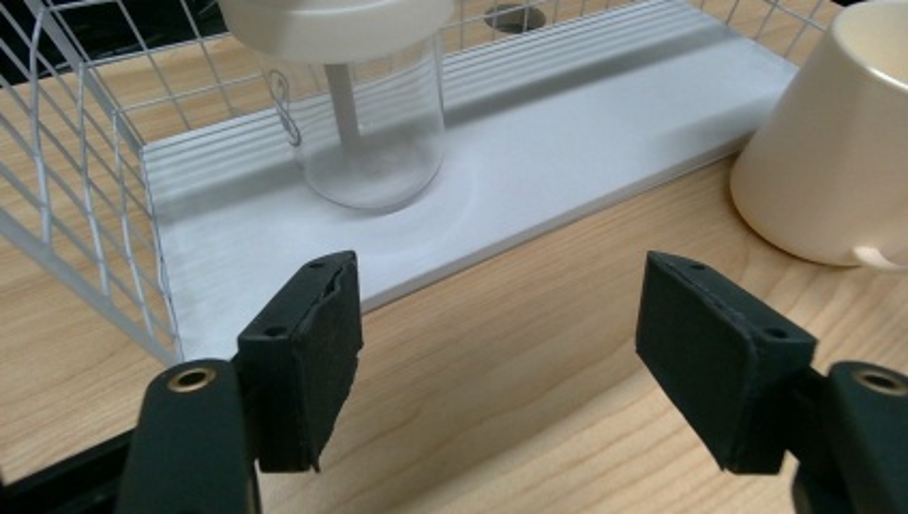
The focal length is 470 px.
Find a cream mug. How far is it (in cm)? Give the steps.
Location: (821, 165)
Edges: (819, 43), (819, 260)
Size in pixels = 260 - 43 = 217 px
True size ≈ 9.6 cm
Depth = focal length × true size / size in pixels = 470 × 9.6 / 217 = 20.8 cm
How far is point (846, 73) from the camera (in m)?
0.176
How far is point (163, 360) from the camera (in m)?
0.167
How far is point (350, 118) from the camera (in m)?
0.173
